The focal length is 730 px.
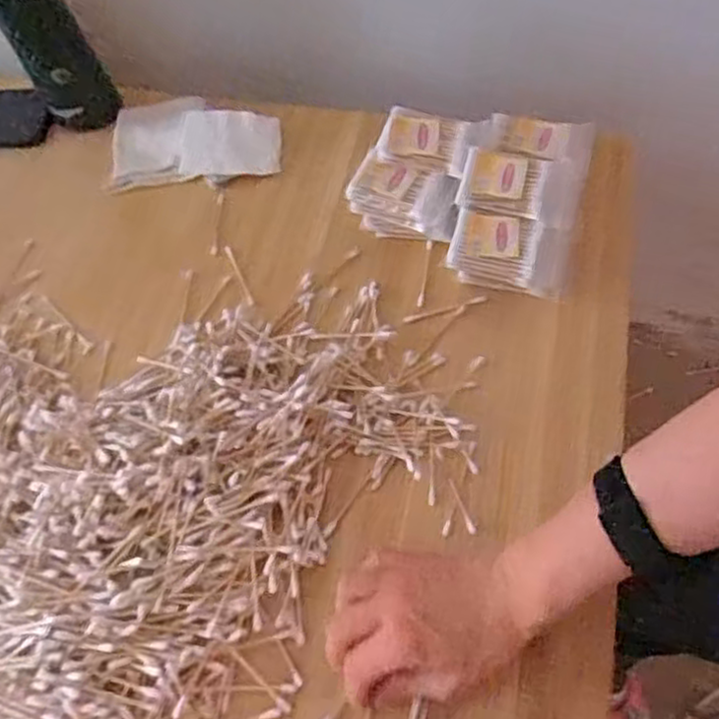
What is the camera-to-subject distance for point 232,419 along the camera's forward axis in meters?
0.522

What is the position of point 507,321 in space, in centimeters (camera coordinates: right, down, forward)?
(11.6, -3.0, 54.9)

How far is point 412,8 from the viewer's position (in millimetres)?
666

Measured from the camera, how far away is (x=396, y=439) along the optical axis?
519mm

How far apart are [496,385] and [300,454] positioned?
0.485 ft

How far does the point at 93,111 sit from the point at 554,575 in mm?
567

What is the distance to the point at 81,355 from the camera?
1.967 ft

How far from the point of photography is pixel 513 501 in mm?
493

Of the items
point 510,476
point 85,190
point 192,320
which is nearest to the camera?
point 510,476

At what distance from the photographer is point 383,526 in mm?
499

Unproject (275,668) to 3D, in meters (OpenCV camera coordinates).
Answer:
(-0.046, 0.184, 0.466)

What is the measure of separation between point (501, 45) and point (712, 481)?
1.568ft

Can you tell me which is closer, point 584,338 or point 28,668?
point 28,668

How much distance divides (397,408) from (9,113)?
46.9 cm

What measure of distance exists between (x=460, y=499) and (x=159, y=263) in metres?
0.326

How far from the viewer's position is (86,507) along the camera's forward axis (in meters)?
0.495

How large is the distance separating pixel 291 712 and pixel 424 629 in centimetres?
10.8

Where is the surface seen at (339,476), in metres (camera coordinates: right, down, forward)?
(-0.010, 0.079, 0.517)

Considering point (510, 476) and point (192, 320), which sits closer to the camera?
point (510, 476)

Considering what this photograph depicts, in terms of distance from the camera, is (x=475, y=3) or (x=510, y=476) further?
(x=475, y=3)

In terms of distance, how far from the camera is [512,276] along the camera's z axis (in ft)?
1.753

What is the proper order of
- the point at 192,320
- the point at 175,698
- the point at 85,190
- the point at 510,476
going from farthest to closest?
the point at 85,190 > the point at 192,320 > the point at 510,476 > the point at 175,698

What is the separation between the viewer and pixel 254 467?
0.511 meters
